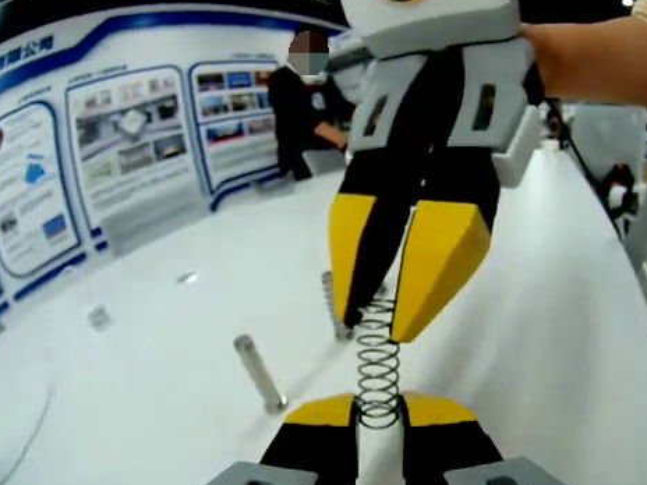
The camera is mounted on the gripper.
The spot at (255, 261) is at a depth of 46.4 centimeters.
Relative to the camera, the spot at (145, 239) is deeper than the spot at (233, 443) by 77.2 centimeters.
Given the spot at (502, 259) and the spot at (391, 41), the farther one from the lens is the spot at (502, 259).
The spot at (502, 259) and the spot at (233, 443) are 31.3 centimeters apart.
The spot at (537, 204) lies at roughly 43.3 centimeters from the camera.
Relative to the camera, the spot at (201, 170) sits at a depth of 213.8 centimeters.
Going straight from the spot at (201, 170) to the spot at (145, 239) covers 136.8 centimeters.
